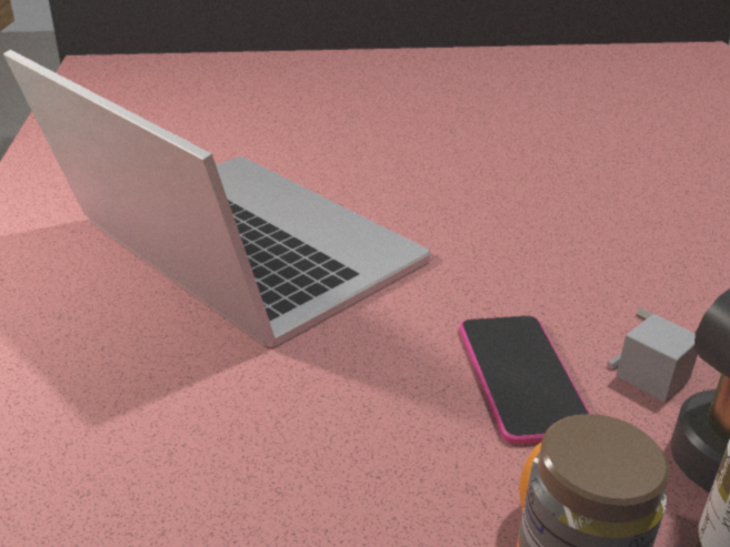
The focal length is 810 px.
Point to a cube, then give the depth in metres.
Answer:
(658, 357), 0.610 metres

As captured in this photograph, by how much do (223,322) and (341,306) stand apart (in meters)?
0.10

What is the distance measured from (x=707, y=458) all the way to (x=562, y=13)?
0.99 metres

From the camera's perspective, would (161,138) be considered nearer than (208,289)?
Yes

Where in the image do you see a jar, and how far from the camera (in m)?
(595,488), 0.353 m

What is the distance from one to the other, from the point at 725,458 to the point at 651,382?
0.620 ft

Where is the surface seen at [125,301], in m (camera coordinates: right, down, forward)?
(-0.215, 0.025, 0.718)

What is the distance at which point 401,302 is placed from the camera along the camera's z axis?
72.6 centimetres

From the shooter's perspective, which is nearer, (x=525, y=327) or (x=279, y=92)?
(x=525, y=327)

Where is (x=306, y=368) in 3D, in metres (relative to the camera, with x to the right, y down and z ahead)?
(-0.047, 0.076, 0.645)

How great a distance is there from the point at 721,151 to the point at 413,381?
606mm

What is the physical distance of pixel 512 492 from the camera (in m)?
0.54

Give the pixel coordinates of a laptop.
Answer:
(195,220)

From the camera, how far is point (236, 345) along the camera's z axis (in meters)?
0.67

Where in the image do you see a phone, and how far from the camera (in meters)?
[520, 376], 0.631 meters

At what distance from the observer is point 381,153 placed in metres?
0.99

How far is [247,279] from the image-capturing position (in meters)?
0.61

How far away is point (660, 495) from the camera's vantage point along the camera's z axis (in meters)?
0.36

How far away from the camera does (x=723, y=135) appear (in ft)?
3.48

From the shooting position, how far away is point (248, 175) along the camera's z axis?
909mm
